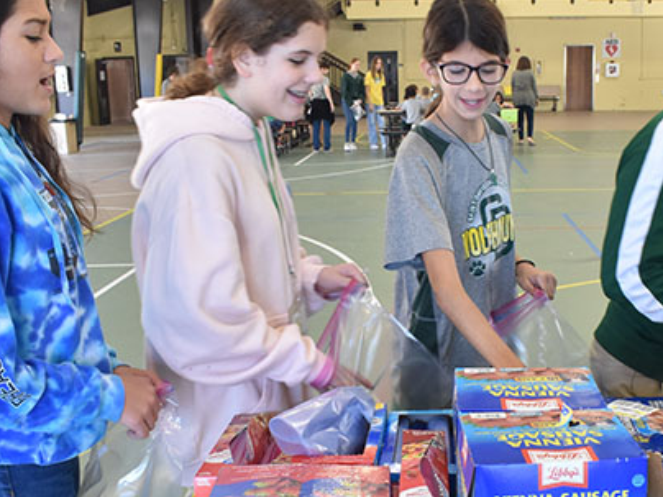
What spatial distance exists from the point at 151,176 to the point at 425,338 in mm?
807

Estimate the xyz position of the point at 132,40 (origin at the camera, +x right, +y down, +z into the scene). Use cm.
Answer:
(-630, -657, 2695)

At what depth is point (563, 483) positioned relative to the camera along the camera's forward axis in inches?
41.0

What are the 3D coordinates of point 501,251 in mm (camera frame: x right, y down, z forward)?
(422, 9, 2104)

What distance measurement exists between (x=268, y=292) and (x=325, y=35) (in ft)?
1.74

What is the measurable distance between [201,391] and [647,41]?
27.8 m

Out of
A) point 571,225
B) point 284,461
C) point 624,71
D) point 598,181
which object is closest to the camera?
point 284,461

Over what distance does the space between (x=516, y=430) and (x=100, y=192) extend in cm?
1059

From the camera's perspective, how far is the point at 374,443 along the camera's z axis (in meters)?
1.43

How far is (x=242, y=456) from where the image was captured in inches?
57.7

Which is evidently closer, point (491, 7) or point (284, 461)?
point (284, 461)

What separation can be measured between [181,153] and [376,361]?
68 centimetres

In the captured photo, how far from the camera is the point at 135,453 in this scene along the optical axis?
1546 mm

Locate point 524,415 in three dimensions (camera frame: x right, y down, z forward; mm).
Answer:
(276, 240, 1202)

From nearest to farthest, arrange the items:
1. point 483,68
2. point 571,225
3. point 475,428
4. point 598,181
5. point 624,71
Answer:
point 475,428
point 483,68
point 571,225
point 598,181
point 624,71

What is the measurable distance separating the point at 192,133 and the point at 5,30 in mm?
374

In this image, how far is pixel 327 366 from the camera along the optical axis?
163 centimetres

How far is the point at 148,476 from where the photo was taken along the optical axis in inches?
60.4

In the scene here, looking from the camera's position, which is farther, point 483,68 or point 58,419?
point 483,68

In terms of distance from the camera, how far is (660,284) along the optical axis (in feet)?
5.60

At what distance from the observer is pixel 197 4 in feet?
78.3

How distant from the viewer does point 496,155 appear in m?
2.10

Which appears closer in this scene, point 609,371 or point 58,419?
point 58,419
